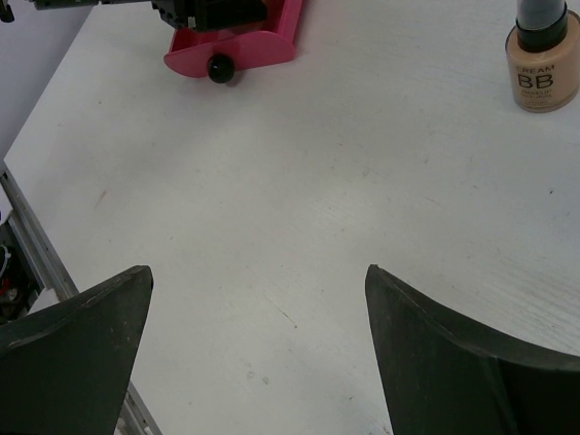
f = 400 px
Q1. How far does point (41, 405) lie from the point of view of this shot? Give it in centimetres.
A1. 7.7

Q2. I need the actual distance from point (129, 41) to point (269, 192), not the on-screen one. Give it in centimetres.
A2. 44.6

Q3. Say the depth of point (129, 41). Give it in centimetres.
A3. 64.4

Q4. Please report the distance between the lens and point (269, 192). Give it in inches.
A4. 14.6

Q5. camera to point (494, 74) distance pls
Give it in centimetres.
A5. 29.5

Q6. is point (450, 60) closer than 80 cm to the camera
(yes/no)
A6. yes

